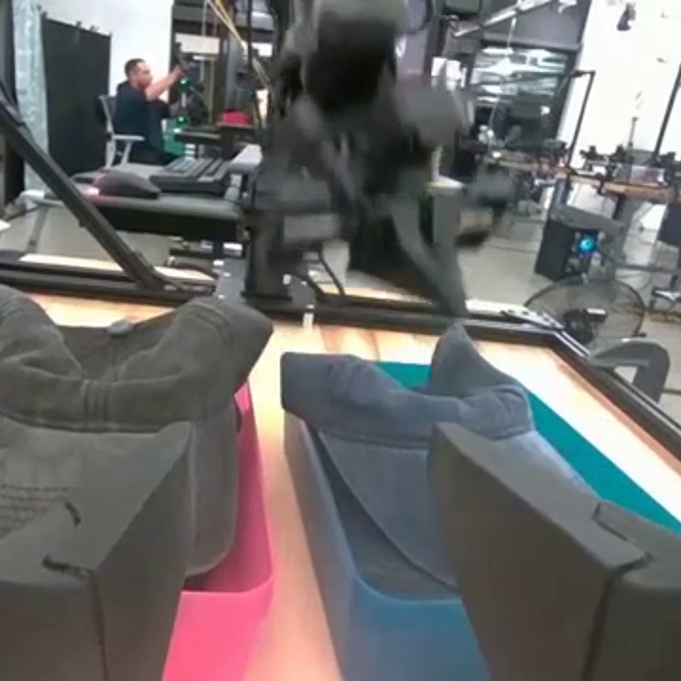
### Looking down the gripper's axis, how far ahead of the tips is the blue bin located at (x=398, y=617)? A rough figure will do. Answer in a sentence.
The approach-axis offset between the TCP and the blue bin located at (x=398, y=617) is 0.11 m.

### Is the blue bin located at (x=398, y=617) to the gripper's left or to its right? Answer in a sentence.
From the hand's current position, the blue bin located at (x=398, y=617) is to the right.

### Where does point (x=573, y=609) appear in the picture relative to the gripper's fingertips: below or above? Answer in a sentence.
In the picture, point (x=573, y=609) is below the gripper's fingertips.

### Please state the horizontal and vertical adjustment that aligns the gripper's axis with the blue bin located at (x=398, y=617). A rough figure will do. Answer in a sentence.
In the tool frame, pointing the fingers straight at the blue bin located at (x=398, y=617) calls for a shift of 0.05 m right and 0.15 m down.

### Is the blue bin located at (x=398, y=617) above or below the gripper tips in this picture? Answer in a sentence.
In the picture, the blue bin located at (x=398, y=617) is below the gripper tips.

